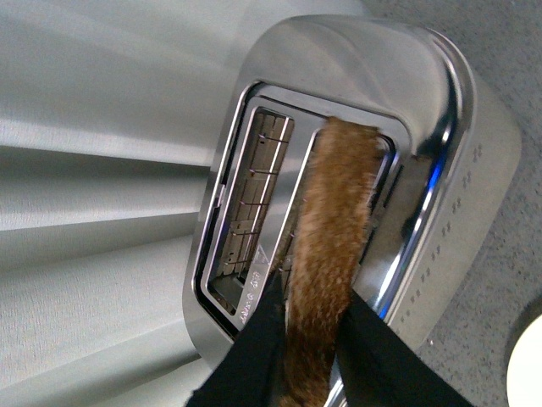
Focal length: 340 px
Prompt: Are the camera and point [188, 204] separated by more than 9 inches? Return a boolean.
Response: true

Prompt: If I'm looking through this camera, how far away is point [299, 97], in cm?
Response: 19.0

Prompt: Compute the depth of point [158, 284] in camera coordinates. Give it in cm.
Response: 31.8

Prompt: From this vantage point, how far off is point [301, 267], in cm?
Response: 8.6

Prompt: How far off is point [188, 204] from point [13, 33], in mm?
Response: 173

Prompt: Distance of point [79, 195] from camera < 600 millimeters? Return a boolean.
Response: true

